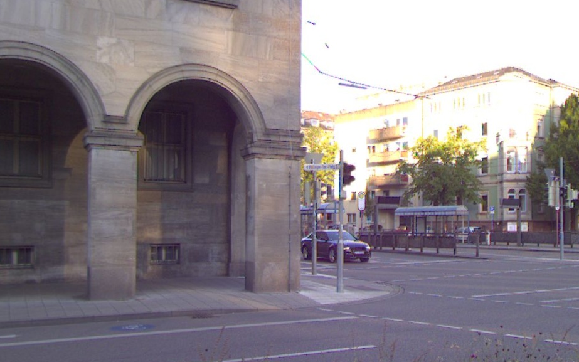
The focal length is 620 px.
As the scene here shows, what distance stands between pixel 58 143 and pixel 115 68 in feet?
12.4

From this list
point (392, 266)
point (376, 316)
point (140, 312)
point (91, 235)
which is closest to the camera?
point (376, 316)

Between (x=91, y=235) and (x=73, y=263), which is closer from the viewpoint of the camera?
(x=91, y=235)

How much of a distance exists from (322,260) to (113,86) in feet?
50.3

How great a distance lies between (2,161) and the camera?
53.8 feet

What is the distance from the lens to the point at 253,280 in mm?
14840

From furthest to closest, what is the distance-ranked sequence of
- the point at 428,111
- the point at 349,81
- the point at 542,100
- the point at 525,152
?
the point at 428,111, the point at 542,100, the point at 525,152, the point at 349,81

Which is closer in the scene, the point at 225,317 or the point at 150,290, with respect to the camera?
the point at 225,317

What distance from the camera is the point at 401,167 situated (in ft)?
209

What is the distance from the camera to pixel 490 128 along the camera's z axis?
63.0 meters

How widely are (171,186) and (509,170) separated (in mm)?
50072

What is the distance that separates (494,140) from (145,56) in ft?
178

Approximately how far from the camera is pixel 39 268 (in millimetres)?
16252

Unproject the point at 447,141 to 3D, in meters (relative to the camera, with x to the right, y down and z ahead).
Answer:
(15.69, -3.79, 59.97)

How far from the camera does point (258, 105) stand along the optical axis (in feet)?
49.5

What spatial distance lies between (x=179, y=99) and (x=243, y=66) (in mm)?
3456

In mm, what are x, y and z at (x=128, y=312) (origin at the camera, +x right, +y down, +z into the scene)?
(-2994, 2382, 11962)

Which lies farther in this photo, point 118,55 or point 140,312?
point 118,55

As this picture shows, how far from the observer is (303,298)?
13765mm

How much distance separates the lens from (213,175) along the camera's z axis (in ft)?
59.7

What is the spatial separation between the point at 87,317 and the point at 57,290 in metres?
2.88

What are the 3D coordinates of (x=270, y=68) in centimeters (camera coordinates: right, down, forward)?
(-43, -261, 1531)

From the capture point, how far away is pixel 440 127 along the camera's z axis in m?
68.5
